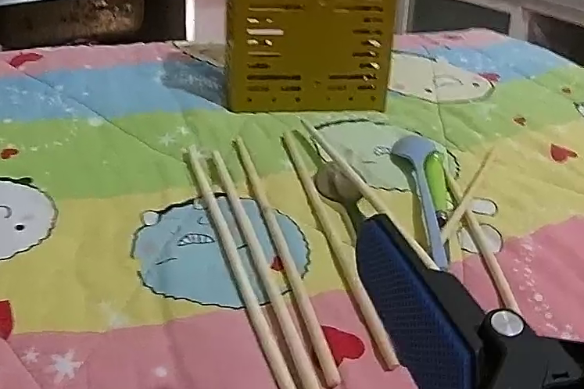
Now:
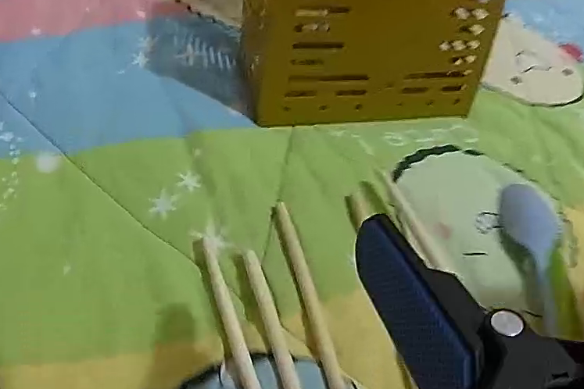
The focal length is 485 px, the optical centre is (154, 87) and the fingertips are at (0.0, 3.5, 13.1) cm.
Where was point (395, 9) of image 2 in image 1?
[316, 32]
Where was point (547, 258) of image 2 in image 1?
[422, 160]
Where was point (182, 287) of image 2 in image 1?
[175, 171]
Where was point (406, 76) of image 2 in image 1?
[329, 77]
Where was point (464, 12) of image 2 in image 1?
[364, 31]
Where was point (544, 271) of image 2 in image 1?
[420, 167]
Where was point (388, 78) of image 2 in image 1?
[316, 78]
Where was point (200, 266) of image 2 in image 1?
[186, 162]
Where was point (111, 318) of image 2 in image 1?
[130, 182]
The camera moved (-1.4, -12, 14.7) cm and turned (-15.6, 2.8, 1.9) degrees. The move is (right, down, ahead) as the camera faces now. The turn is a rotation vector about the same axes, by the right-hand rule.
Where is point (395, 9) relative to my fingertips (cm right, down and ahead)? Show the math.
Match in image 1: (316, 32)
Lens distortion: large, but it has little effect on this depth
Without the rotation = (316, 32) rotated by (15.6, -2.8, -1.9) degrees = (296, -113)
Disparity in y = -113 - 9 = -122 px
Pixels from centre = -113 - 87 = -200 px
Depth = (focal length · move down - pixels from centre · move ahead) / disparity = (485 · (-12) - (-200) · 14.7) / (-122) = (-5820 - (-2940)) / (-122) = -2880 / (-122) = 23.6 cm
Right of the camera ≈ 13.0 cm
Down from the camera ≈ -4.2 cm
From the fingertips = (right, down, depth) - fingertips = (13.0, -4.2, 23.6) - (0.0, 3.5, 13.1) = (13.0, -7.7, 10.5) cm
Between the fingers? no
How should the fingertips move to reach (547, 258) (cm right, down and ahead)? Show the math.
Match in image 1: (422, 160)
Lens distortion: too large to triangulate
Depth ≈ 16.5 cm
Right of the camera ≈ 19.0 cm
Down from the camera ≈ 8.3 cm
From the fingertips = (right, down, depth) - fingertips = (19.0, 8.3, 16.5) - (0.0, 3.5, 13.1) = (19.0, 4.8, 3.4) cm
Between the fingers? no
